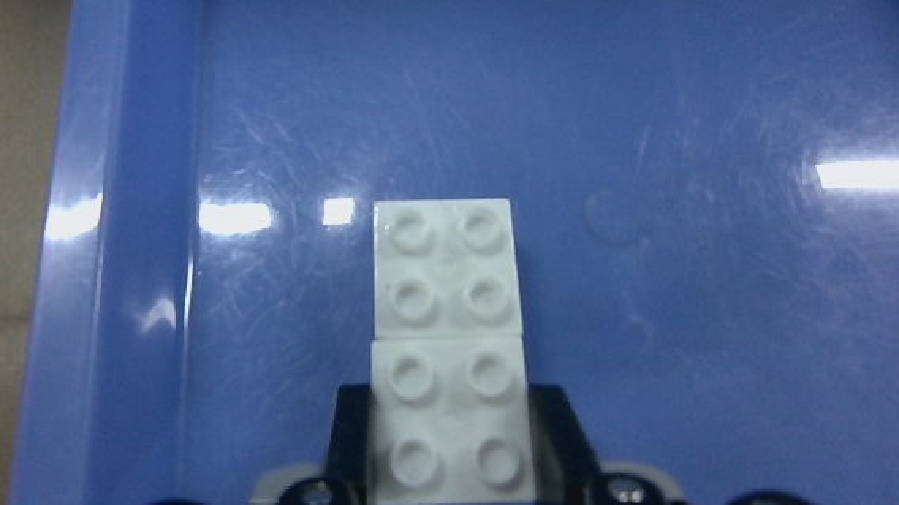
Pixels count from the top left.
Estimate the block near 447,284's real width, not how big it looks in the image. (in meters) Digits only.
0.031
